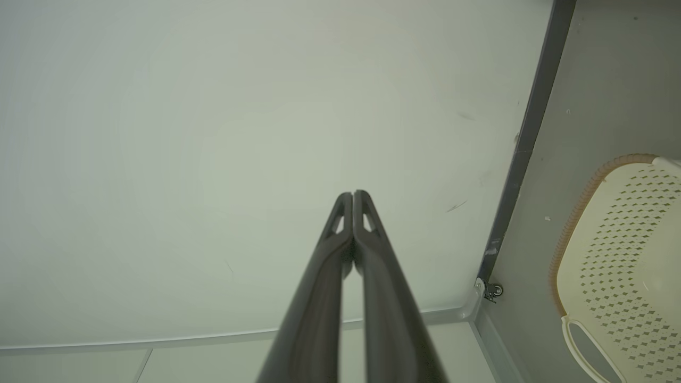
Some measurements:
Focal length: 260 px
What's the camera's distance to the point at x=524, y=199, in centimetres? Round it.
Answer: About 67 cm
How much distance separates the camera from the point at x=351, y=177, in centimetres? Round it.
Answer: About 62 cm
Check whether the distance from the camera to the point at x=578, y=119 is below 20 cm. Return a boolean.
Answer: False
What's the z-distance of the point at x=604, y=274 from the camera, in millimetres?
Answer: About 399 mm
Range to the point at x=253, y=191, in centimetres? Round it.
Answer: About 62 cm
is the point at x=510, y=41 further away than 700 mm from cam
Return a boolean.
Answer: False
